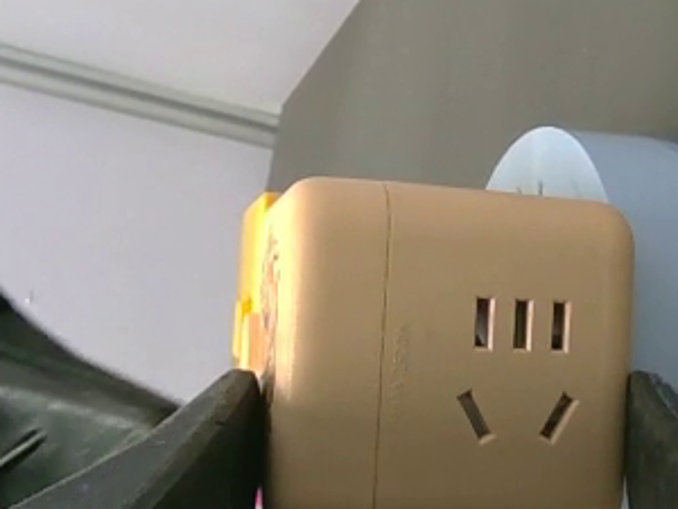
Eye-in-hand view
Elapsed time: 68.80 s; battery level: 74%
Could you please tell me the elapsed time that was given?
68.80 s
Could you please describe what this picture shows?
A tan, rounded cube-shaped power socket is seen up close between dark gripper fingers, with a pale rounded object and plain walls behind it.
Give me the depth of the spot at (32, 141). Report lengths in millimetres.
It's 902 mm away.
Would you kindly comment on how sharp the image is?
Somewhat soft and grainy
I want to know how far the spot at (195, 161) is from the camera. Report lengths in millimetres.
Around 935 mm.
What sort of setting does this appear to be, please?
Indoors, with plain walls
